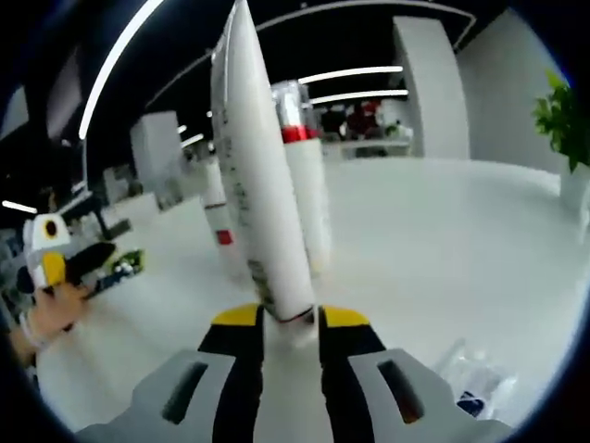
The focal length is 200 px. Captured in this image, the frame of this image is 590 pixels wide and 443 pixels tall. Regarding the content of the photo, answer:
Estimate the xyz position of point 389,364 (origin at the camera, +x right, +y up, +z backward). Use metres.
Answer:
(0.034, -0.051, -0.050)

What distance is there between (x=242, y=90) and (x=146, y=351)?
20.2 cm

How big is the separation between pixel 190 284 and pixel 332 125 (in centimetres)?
449.7

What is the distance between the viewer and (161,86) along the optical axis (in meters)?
2.449

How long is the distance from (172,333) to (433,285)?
0.232m

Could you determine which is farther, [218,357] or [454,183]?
[454,183]

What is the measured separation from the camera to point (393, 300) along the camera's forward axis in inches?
5.27

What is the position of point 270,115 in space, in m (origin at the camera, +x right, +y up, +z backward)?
(-0.009, 0.041, -0.068)

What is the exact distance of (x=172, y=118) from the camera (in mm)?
3626

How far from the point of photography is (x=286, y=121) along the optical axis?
133 millimetres

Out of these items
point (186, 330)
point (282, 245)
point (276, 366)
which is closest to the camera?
point (282, 245)

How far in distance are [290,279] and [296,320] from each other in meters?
0.024

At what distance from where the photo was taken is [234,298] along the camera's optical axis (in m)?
0.170

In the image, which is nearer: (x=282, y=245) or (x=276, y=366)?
(x=282, y=245)

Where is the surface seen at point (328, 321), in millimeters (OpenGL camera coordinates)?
(16, -47, -84)

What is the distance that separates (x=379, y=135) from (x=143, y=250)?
13.906ft

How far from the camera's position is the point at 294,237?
8.2 cm

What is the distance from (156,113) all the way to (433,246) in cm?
517.8

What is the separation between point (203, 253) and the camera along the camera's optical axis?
0.266 metres

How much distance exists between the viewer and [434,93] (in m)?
1.521

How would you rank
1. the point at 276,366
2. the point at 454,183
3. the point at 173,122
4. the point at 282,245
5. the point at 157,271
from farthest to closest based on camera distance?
the point at 173,122
the point at 454,183
the point at 157,271
the point at 276,366
the point at 282,245

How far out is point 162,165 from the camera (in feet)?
11.400

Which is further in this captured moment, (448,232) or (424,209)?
(424,209)
